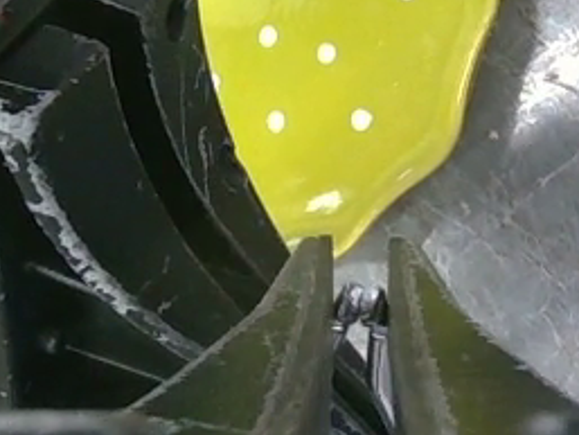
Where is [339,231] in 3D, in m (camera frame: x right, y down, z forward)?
(0.017, 0.004, 0.298)

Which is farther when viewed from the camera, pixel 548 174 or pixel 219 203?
pixel 548 174

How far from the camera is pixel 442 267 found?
29.7 centimetres

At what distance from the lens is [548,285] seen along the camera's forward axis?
278 millimetres

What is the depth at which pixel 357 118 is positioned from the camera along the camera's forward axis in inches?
11.98

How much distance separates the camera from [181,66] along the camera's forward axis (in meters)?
0.151

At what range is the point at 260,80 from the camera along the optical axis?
1.070ft

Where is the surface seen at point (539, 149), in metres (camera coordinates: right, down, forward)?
(0.081, -0.022, 0.279)

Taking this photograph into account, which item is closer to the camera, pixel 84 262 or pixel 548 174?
pixel 84 262

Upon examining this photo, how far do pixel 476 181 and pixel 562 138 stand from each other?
0.032 m

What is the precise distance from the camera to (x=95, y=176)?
0.133 metres

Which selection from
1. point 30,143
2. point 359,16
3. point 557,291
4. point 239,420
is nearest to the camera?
point 239,420

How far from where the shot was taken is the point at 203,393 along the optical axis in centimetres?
8.7

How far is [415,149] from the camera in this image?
0.289 m

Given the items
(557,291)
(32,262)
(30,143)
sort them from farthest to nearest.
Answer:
(557,291)
(32,262)
(30,143)

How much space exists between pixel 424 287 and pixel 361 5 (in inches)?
8.04

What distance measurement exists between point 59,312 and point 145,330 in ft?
0.076

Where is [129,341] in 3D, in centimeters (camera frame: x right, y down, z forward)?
(-2.9, 2.2, 16.7)

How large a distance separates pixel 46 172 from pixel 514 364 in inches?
2.64

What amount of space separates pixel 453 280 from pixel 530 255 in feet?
0.092

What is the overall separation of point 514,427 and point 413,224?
0.756ft

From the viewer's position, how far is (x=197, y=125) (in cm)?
15.9
